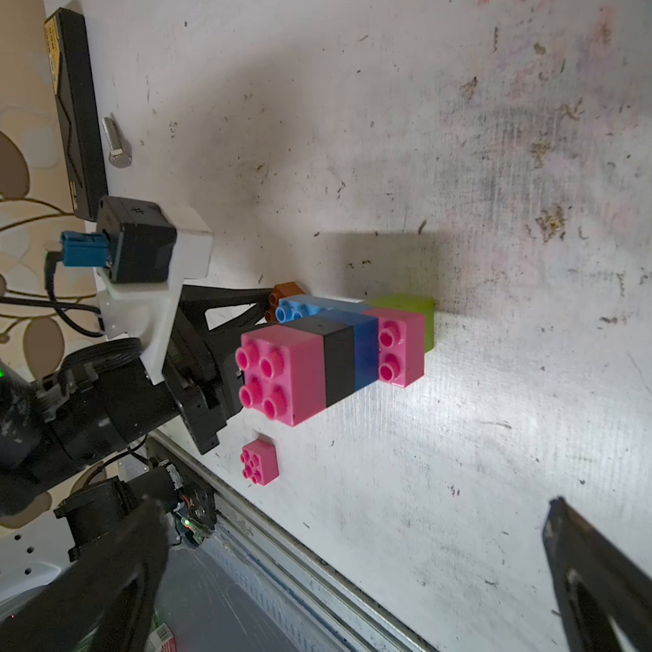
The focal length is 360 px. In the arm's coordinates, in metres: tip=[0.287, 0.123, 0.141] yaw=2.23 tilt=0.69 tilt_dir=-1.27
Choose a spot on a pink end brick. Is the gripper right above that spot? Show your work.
Pink end brick: pixel (279, 356)
Where the gripper would land: (511, 369)
Error right in the image ≈ -0.063 m
Error up in the image ≈ 0.022 m
Image right, in the arm's axes = (cos(yaw), sin(yaw)) = (cos(2.23), sin(2.23)) = (-0.612, 0.790)
Image up, in the arm's axes = (-sin(yaw), cos(yaw)) = (-0.790, -0.612)
Move = error right × image right + error up × image up = -0.063 × (-0.612, 0.790) + 0.022 × (-0.790, -0.612) = (0.021, -0.063) m
Goal = tip + move = (0.287, 0.123) + (0.021, -0.063) = (0.308, 0.060) m
Distance to move = √(0.021² + (-0.063)²) = 0.066 m
Lined up (within 0.02 m)? 0.066 ≥ 0.02, so no
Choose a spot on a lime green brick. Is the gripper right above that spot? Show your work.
Lime green brick: pixel (402, 302)
Where the gripper would land: (511, 369)
Error right in the image ≈ -0.061 m
Error up in the image ≈ 0.029 m
Image right, in the arm's axes = (cos(yaw), sin(yaw)) = (cos(2.23), sin(2.23)) = (-0.612, 0.790)
Image up, in the arm's axes = (-sin(yaw), cos(yaw)) = (-0.790, -0.612)
Move = error right × image right + error up × image up = -0.061 × (-0.612, 0.790) + 0.029 × (-0.790, -0.612) = (0.014, -0.066) m
Goal = tip + move = (0.287, 0.123) + (0.014, -0.066) = (0.301, 0.057) m
Distance to move = √(0.014² + (-0.066)²) = 0.067 m
Lined up (within 0.02 m)? 0.067 ≥ 0.02, so no
